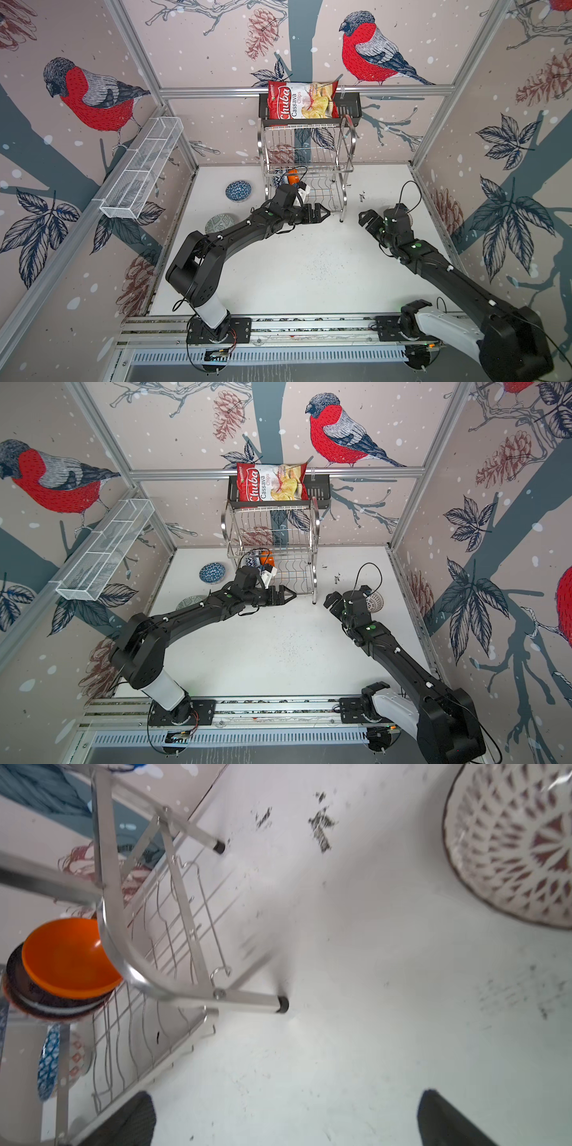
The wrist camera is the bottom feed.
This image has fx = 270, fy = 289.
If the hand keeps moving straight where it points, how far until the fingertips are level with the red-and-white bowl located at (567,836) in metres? 0.097 m
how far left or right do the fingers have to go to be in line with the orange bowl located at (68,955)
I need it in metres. left by 0.282 m
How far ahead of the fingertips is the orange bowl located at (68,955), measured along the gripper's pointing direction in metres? 0.251 m
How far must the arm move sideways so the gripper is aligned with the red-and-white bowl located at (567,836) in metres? right by 0.158 m
